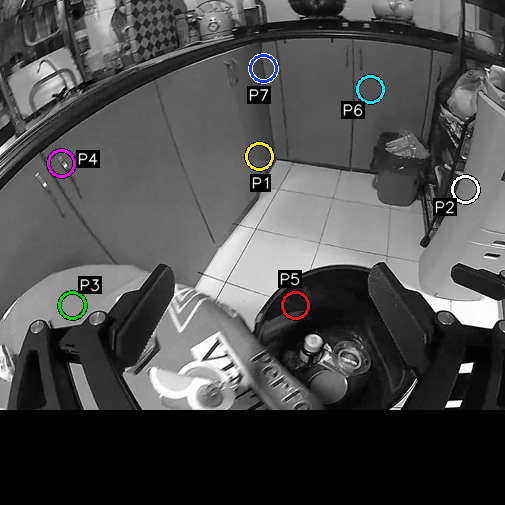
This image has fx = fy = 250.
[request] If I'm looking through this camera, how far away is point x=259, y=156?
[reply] I'd estimate 1.271 m.
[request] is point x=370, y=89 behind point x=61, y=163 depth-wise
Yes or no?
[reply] Yes.
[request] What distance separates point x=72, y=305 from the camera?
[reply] The camera is 0.254 m from point x=72, y=305.
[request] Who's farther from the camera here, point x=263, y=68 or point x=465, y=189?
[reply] Point x=263, y=68 is farther.
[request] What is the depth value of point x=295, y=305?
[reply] I'd say 0.347 m.
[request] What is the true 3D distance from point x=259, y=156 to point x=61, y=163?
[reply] Just about 0.994 m.
